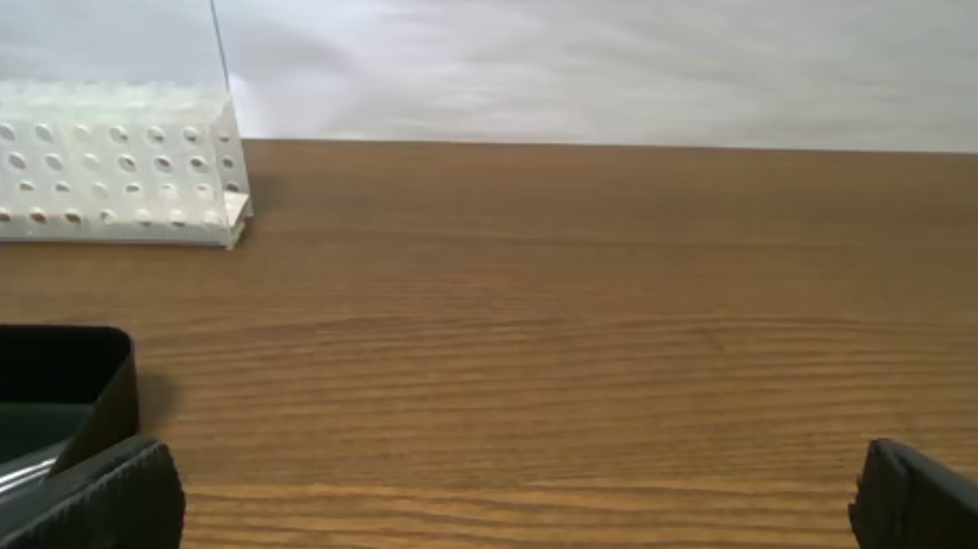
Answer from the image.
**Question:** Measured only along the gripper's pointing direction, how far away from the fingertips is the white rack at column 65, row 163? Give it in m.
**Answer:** 0.334 metres

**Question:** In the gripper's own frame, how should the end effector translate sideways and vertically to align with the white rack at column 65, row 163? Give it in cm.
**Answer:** left by 28.8 centimetres; down by 7.5 centimetres

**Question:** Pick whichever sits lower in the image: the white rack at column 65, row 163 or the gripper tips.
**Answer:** the gripper tips

